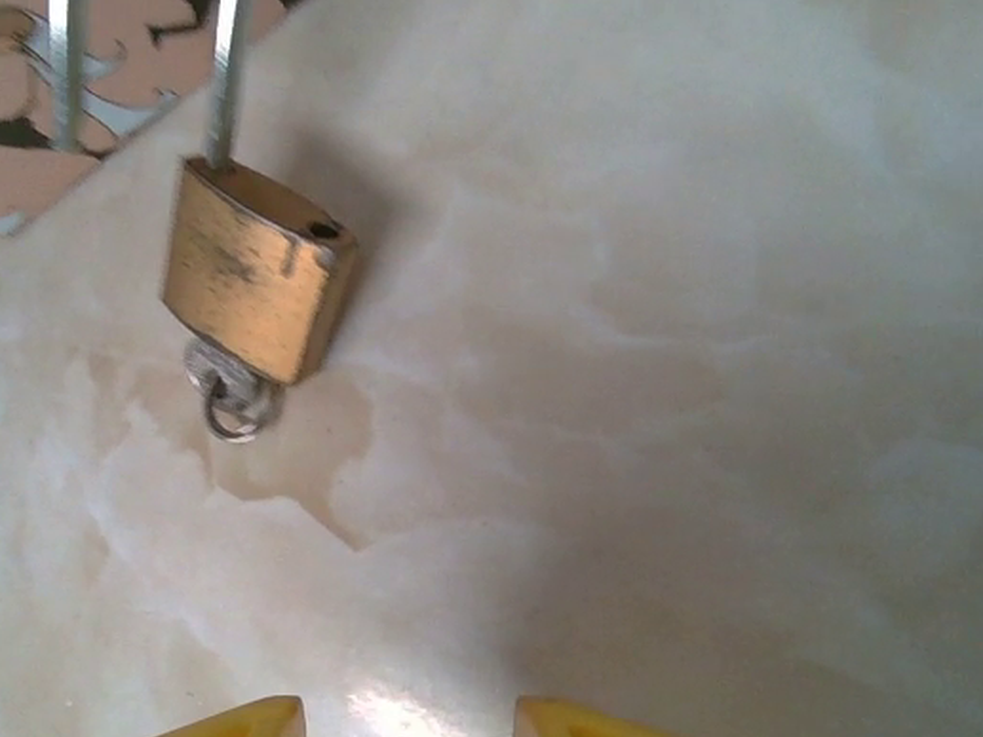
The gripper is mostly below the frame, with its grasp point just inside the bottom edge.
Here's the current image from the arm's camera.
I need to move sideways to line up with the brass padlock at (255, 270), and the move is 2.3 cm left.
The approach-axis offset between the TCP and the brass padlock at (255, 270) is 4.5 cm.
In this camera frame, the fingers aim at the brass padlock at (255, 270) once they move up.
